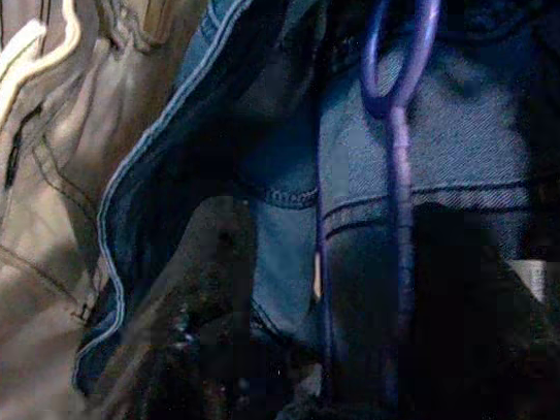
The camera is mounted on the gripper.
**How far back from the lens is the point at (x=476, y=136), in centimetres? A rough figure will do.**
10 centimetres

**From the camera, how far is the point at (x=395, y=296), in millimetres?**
84 millimetres

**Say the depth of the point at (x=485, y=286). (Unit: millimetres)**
69 millimetres

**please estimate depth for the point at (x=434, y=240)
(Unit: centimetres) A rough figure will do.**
8 centimetres

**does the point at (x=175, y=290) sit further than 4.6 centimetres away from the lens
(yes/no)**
Yes

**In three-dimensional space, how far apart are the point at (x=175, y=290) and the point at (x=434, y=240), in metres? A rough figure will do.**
0.05 metres

